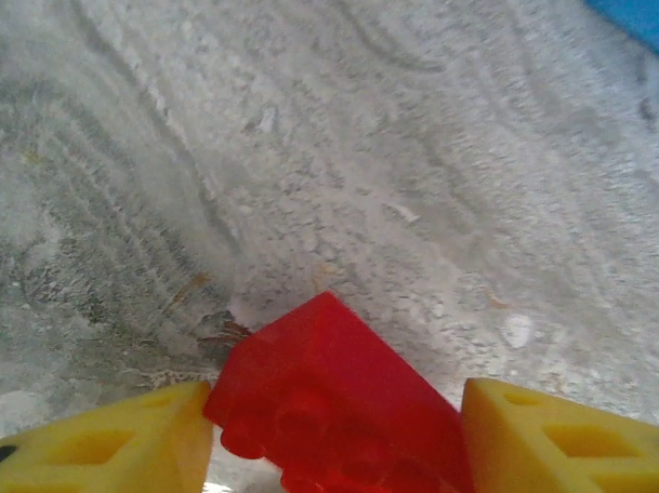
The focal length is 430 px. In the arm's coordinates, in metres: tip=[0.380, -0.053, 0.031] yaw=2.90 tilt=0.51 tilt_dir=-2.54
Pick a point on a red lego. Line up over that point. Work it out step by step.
Red lego: pixel (335, 400)
Going straight down, the gripper lands at: (335, 403)
Gap right in the picture ≈ -0.005 m
Gap up in the picture ≈ 0.008 m
Picture right, in the arm's axes = (cos(yaw), sin(yaw)) = (cos(2.90), sin(2.90)) = (-0.971, 0.239)
Picture up, in the arm's axes = (-sin(yaw), cos(yaw)) = (-0.239, -0.971)
Move = gap right · picture right + gap up · picture up = -0.005 · (-0.971, 0.239) + 0.008 · (-0.239, -0.971) = (0.003, -0.009) m
New position = tip + move = (0.380, -0.053) + (0.003, -0.009) = (0.383, -0.062) m
Length of the move = √(0.003² + (-0.009)²) = 0.009 m
Lined up before the move (within 0.02 m)? 0.009 < 0.02, so yes
